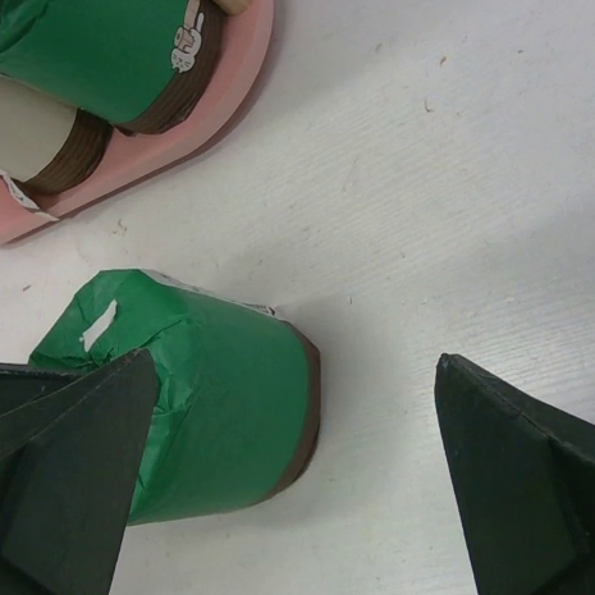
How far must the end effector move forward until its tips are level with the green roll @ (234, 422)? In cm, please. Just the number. 3.2
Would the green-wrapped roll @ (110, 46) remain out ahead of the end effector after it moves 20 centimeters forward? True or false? true
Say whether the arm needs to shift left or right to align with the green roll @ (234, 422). left
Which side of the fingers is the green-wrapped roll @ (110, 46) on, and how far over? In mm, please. 109 left
